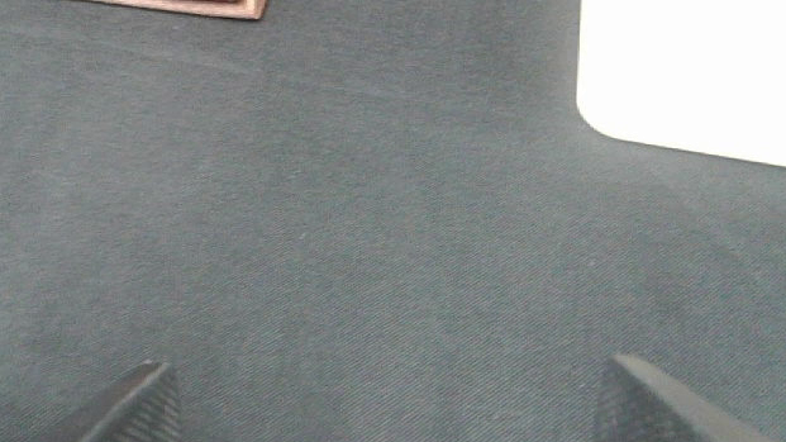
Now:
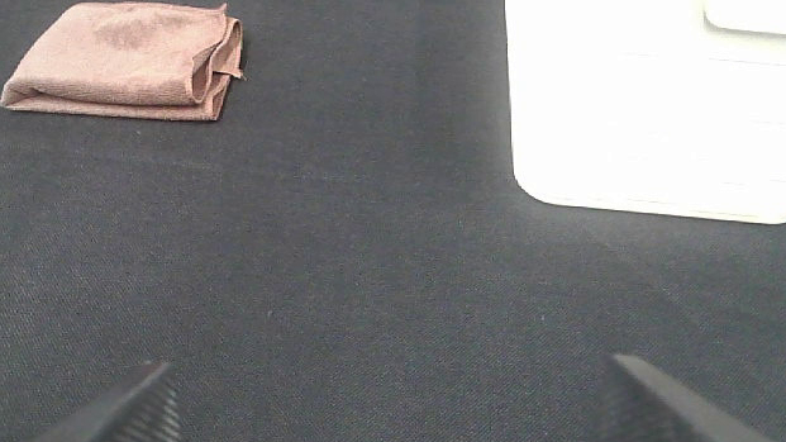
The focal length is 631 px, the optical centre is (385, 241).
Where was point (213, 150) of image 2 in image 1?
[253, 52]
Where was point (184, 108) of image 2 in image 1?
[224, 3]
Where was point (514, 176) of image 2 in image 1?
[576, 104]
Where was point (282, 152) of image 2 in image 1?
[327, 60]
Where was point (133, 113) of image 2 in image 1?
[170, 6]
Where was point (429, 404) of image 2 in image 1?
[462, 344]
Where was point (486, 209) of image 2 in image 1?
[542, 139]
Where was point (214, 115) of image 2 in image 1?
[256, 14]
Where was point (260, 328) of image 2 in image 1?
[293, 250]
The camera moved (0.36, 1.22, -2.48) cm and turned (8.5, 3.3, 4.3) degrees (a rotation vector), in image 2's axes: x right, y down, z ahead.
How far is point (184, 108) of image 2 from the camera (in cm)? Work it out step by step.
Match in image 1: (224, 3)
Lens distortion: small
With the camera's turn undone = (224, 3) rotated by (-8.5, -3.3, -4.3) degrees = (179, 115)
Shift in y = 115 − 108 = 7 px, too small to triangulate
Depth by eye ≈ 52.3 cm
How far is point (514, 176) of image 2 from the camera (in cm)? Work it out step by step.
Match in image 1: (576, 104)
Lens distortion: small
With the camera's turn undone = (576, 104) rotated by (-8.5, -3.3, -4.3) degrees = (526, 189)
Shift in y = 189 − 176 = 13 px
Pixels from centre = 189 − 241 = -52 px
Depth = (focal length × move down − pixels from centre × move ahead) ÷ shift = (631 × 1.22 − (-52) × (-2.48)) ÷ 13 = (769.82 − 128.96) ÷ 13 = 640.86 ÷ 13 = 49.3 cm
